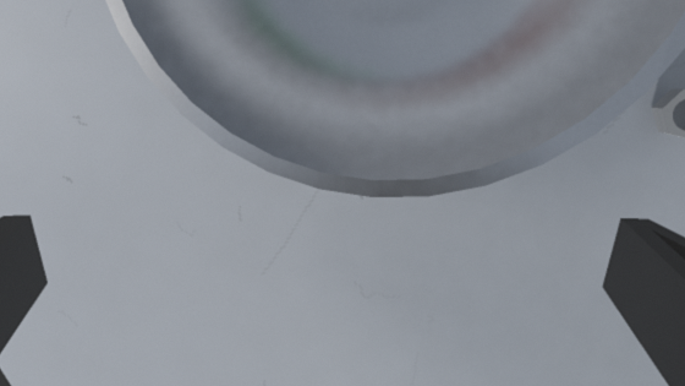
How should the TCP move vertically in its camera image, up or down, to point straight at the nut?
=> up
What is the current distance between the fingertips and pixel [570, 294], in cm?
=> 7.0
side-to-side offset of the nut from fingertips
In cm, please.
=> right by 7.2
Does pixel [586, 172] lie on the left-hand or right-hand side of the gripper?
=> right
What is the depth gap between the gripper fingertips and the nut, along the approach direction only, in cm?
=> 3.3
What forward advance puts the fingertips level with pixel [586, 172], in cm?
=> 3.5
